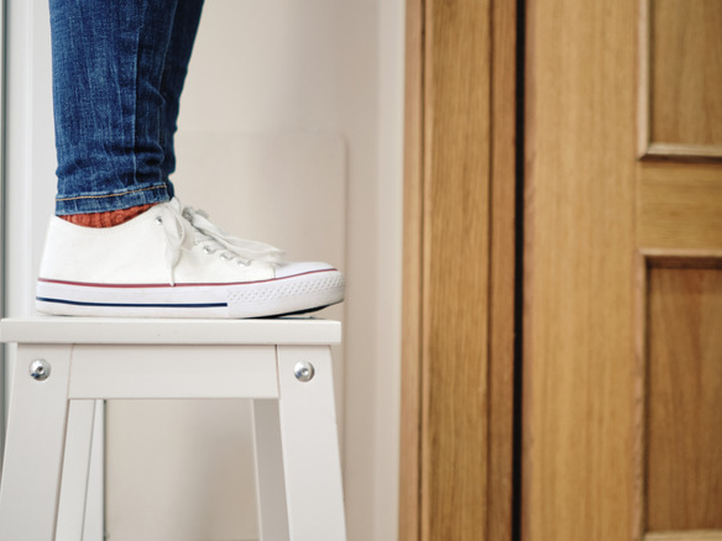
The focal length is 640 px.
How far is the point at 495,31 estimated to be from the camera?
2.74 ft

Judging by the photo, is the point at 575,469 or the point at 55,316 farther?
the point at 575,469

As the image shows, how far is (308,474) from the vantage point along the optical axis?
464mm

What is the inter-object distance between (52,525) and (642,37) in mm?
805

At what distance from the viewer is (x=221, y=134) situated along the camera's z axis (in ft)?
2.88

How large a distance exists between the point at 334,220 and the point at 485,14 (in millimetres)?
332

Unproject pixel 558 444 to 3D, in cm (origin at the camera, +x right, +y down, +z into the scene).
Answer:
(23, 21, 77)

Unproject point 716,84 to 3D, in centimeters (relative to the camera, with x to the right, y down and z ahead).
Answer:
(44, -23, 83)

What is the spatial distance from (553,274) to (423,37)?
1.14 ft

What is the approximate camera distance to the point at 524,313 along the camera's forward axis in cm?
82

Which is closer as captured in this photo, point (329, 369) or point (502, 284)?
point (329, 369)

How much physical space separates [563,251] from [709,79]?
0.95 ft

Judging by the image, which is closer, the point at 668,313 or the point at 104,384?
the point at 104,384

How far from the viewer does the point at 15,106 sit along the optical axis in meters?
0.86

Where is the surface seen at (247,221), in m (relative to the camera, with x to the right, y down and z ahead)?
(-0.16, -0.07, 0.89)

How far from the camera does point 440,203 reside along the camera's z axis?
814mm

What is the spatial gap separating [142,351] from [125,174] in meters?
0.14

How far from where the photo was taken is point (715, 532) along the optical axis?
0.82 meters

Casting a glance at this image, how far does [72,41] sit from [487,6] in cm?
54

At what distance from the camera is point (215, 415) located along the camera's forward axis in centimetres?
88

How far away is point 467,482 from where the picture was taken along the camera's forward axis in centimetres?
82
